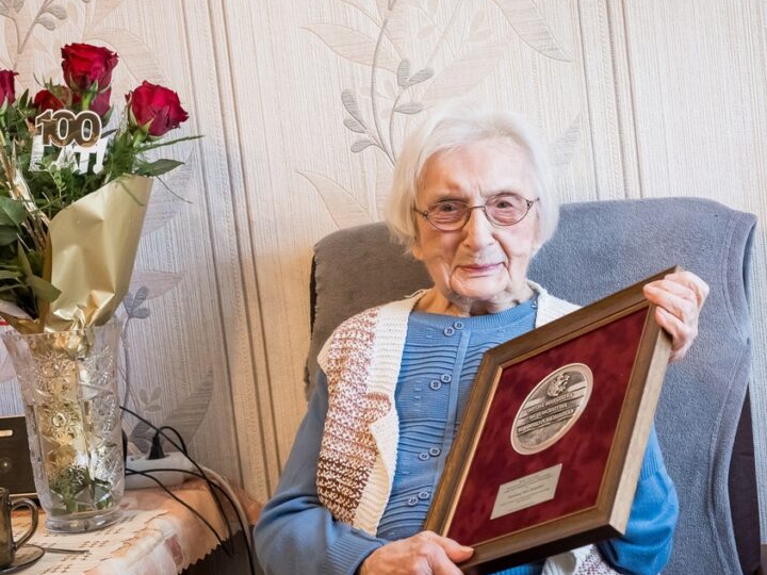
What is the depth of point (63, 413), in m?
1.51
